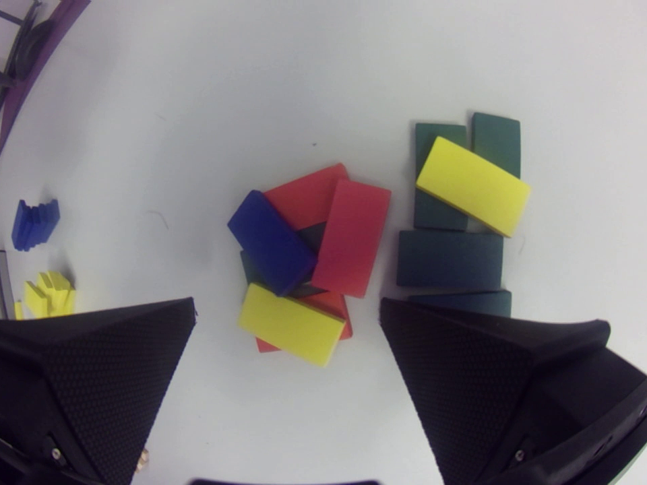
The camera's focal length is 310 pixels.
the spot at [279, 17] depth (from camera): 13.8 cm.
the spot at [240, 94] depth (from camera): 14.3 cm.
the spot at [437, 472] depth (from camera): 10.9 cm.
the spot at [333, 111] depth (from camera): 12.9 cm.
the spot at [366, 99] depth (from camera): 12.5 cm.
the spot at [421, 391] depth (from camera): 8.5 cm.
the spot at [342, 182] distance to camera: 11.5 cm.
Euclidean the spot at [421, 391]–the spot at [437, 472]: 7.3 cm.
